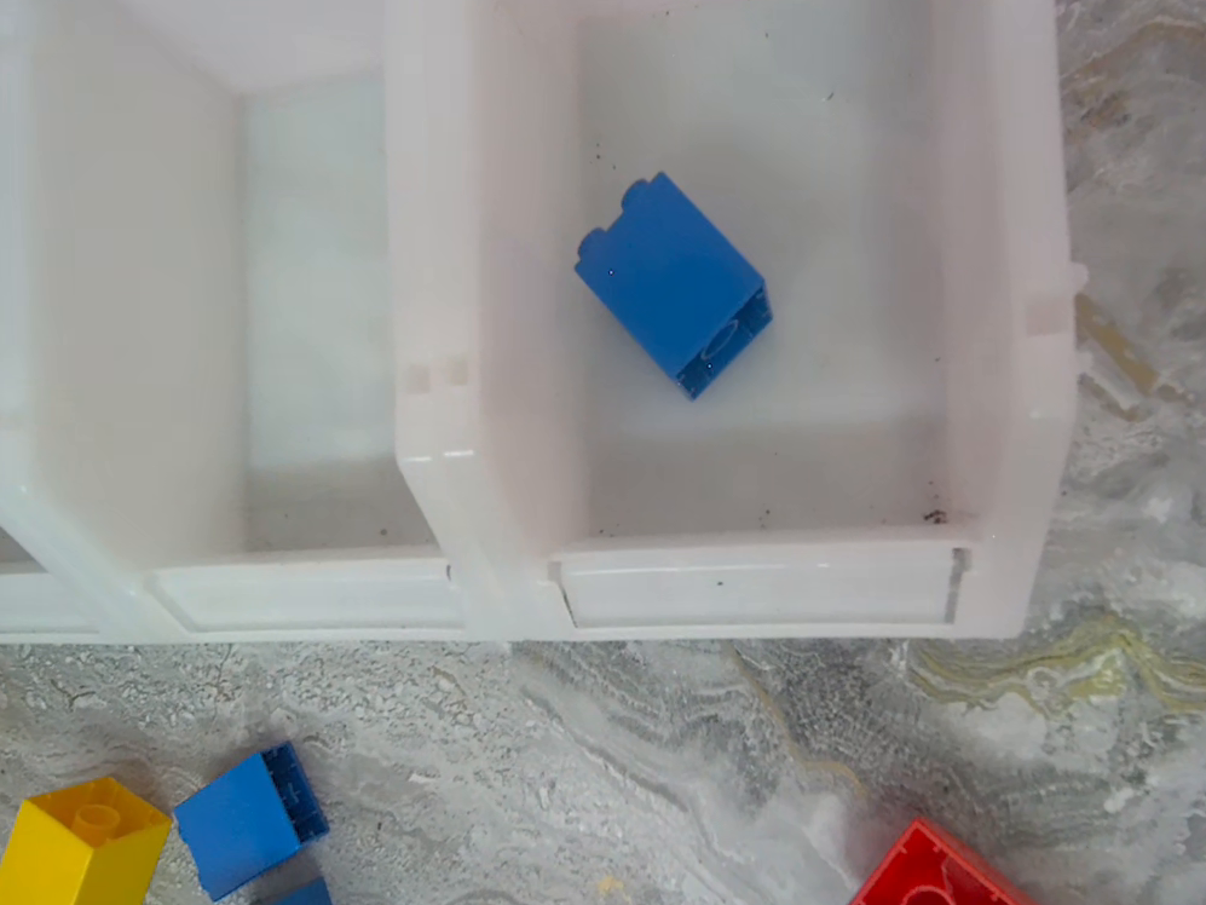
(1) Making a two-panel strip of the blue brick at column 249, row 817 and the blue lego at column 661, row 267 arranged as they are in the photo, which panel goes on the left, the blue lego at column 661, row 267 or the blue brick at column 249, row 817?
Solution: the blue brick
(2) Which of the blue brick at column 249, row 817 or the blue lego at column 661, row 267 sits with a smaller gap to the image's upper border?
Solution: the blue lego
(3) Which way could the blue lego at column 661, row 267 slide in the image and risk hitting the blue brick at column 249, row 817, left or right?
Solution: left
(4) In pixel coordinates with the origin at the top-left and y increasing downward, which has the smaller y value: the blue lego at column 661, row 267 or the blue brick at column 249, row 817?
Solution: the blue lego
